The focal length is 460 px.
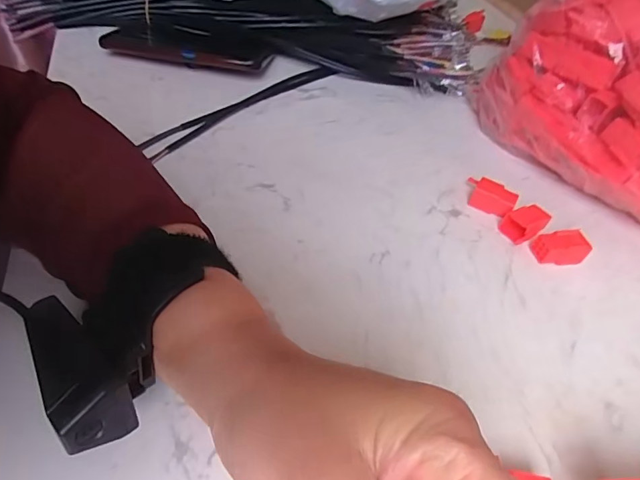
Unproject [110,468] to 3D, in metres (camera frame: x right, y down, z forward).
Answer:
(-0.094, 0.103, 0.194)

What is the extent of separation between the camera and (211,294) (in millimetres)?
179

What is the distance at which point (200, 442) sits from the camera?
0.21 meters

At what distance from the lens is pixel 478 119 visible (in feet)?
1.48

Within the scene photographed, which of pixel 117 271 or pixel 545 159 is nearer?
pixel 117 271

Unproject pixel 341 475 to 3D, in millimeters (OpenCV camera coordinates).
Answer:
(6, 65, 125)

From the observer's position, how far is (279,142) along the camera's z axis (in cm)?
38.2

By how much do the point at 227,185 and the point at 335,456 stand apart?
24.8 centimetres

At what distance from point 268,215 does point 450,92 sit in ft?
0.85

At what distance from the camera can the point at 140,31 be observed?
484 millimetres

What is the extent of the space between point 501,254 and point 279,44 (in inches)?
11.98

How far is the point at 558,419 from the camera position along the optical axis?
247 millimetres

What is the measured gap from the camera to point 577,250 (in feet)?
1.05

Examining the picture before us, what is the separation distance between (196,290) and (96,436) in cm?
6.8

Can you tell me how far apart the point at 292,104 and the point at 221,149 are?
0.10 m

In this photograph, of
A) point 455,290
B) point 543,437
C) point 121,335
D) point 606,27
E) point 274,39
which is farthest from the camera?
point 274,39

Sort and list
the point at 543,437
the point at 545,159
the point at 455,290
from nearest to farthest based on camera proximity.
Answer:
the point at 543,437, the point at 455,290, the point at 545,159

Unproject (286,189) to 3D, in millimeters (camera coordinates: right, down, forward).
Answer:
(-26, -38, 345)

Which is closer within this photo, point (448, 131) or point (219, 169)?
point (219, 169)

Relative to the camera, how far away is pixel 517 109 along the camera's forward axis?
1.271 ft

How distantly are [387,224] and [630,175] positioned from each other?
16.7 centimetres

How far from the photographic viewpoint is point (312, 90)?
45.6cm

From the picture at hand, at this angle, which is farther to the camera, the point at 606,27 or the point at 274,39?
the point at 274,39
